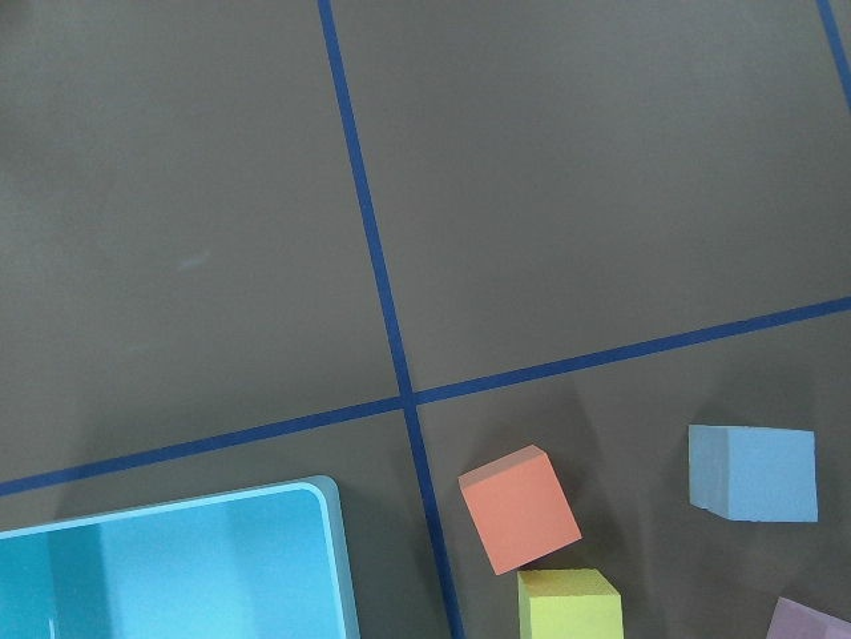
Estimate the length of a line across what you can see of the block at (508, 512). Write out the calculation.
Actual size ≈ 6.2 cm
Opposite edges: (476, 527), (561, 489)
Apparent size = √((561 − 476)² + (527 − 489)²) = 93 px
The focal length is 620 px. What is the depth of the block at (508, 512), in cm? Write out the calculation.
Distance = focal length × actual size ÷ apparent size = 620 × 6.2 ÷ 93 = 41.3 cm
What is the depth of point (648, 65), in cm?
49.9
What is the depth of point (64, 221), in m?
0.49
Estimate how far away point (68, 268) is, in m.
0.49
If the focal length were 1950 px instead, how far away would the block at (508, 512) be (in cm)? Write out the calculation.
Distance = focal length × actual size ÷ apparent size = 1950 × 6.2 ÷ 93 = 130.0 cm
